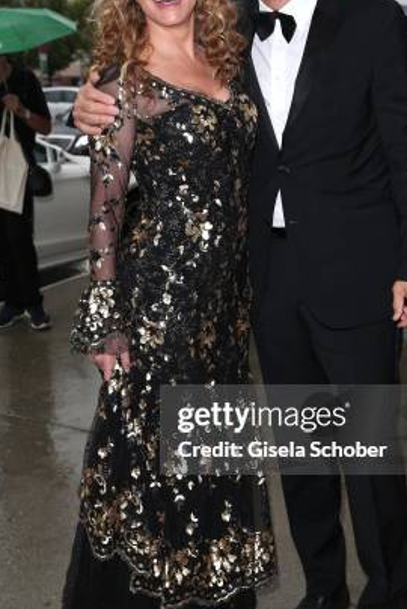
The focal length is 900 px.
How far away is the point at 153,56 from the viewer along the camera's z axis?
2374 mm

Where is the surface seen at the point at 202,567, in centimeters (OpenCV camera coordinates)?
(0, 71, 245)

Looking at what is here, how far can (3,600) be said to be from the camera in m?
2.99

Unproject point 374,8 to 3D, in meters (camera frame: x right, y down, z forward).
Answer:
(0.46, -0.80, 2.40)

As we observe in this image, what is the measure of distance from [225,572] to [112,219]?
39.7 inches

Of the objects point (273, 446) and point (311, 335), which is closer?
point (311, 335)

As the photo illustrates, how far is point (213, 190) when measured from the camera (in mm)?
2312

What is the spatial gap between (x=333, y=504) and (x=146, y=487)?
0.67m

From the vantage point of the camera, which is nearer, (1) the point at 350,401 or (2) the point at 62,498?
(1) the point at 350,401

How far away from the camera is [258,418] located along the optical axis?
2531mm

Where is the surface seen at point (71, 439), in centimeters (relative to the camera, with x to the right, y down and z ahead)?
(-63, 64, 432)

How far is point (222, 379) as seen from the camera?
2.51m

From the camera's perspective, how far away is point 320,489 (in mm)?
2746

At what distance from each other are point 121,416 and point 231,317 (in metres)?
0.41

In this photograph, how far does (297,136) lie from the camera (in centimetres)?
241

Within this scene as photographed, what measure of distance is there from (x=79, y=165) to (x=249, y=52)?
18.0 feet

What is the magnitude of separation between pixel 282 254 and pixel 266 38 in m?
0.61

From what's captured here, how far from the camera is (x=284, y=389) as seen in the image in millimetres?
2683

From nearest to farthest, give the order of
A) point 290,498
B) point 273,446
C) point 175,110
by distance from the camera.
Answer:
point 175,110
point 290,498
point 273,446

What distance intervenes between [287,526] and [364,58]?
1872mm

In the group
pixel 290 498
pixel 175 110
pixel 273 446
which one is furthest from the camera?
pixel 273 446

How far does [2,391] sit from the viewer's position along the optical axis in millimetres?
5007
